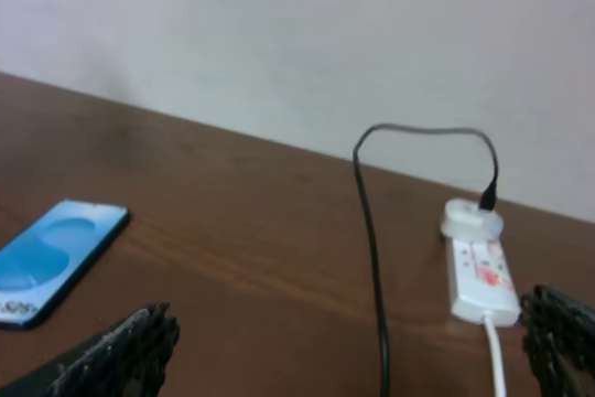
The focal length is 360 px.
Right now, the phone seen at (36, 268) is 32 centimetres from the gripper tips.
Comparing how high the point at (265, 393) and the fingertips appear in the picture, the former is lower.
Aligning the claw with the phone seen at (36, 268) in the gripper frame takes 25 centimetres left and 11 centimetres down.
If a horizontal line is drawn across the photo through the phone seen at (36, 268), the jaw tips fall below it.
